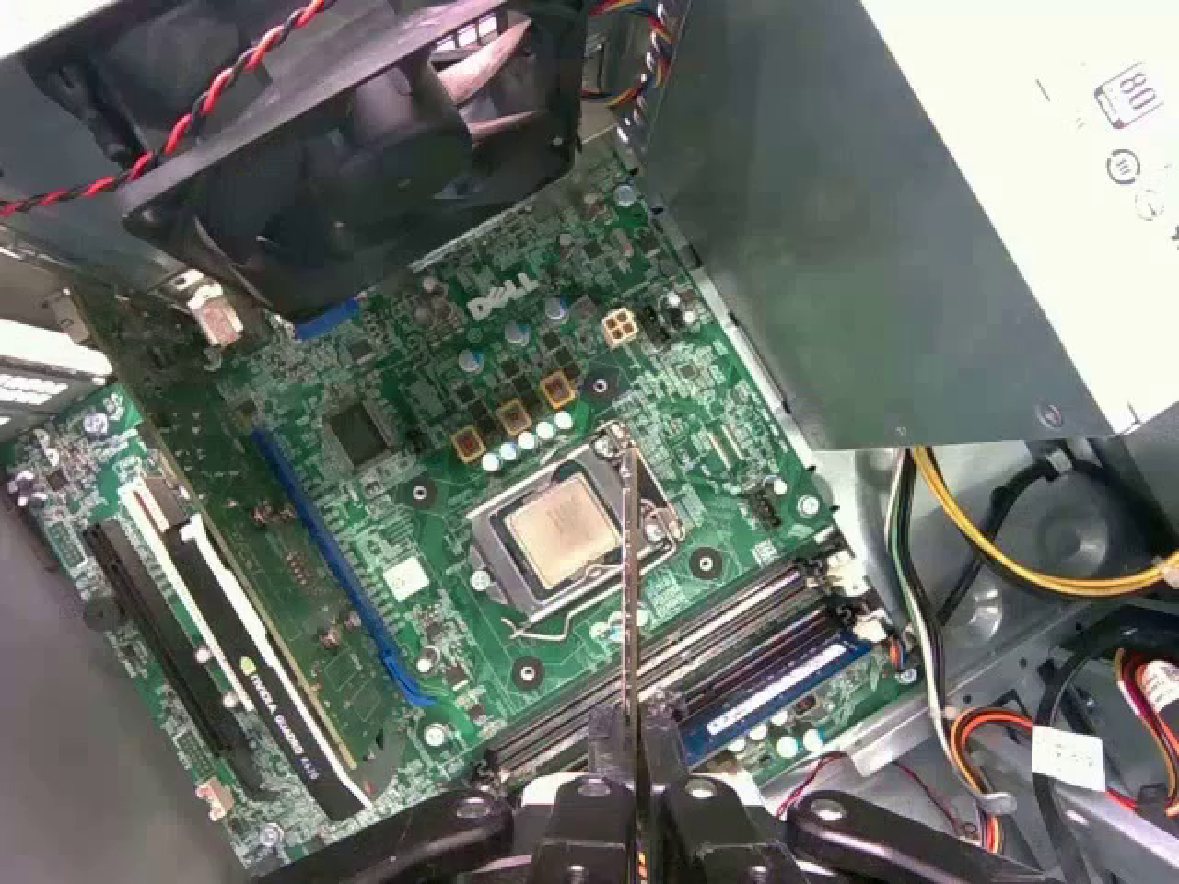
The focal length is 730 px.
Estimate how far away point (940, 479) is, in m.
0.25
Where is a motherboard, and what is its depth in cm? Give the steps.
Location: (334, 529)
Opposite edges: (103, 629), (782, 430)
Span in the image = √((782 − 103)² + (629 − 430)²) = 708 px
Physical span ≈ 24.8 cm
Depth = focal length × physical span ÷ span in the image = 730 × 24.8 ÷ 708 = 25.6 cm
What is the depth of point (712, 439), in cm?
26.7
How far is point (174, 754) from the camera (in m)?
0.25
